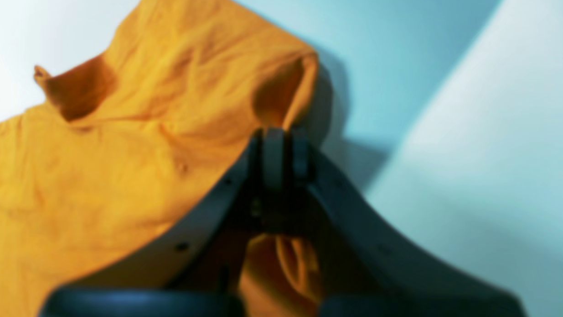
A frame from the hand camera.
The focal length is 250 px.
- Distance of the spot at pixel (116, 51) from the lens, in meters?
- Around 0.171 meters.
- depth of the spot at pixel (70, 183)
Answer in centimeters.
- About 18.4 centimeters from the camera.
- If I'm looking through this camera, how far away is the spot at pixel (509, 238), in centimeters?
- The camera is 9.8 centimeters from the spot at pixel (509, 238).
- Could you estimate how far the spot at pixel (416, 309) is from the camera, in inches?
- It's 1.5 inches away.
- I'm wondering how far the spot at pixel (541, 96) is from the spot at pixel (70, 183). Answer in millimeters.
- About 275 millimeters.
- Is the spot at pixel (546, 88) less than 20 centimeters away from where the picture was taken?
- Yep.
